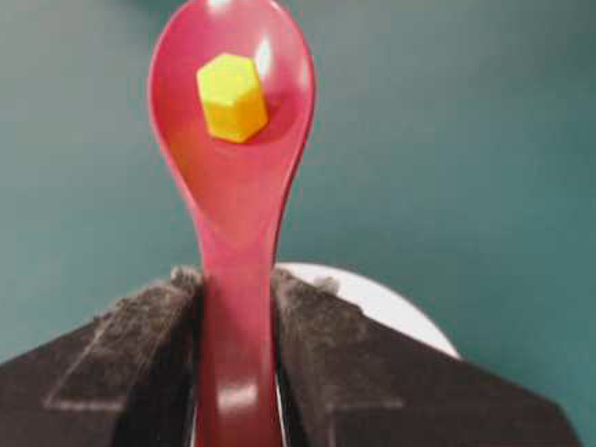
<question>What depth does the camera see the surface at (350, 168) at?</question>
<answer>47.3 centimetres</answer>
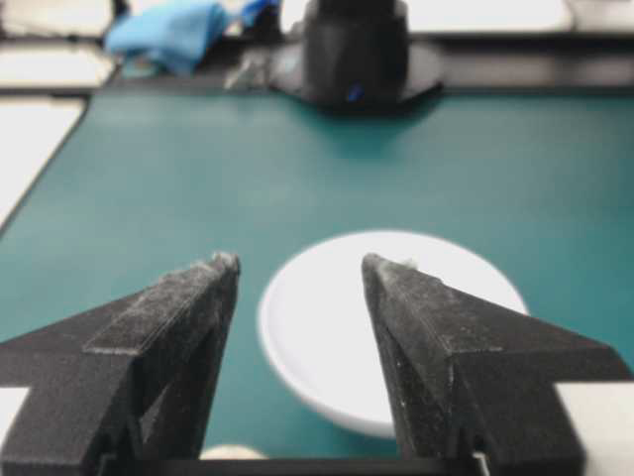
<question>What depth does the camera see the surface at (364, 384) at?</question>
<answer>39.3 centimetres</answer>
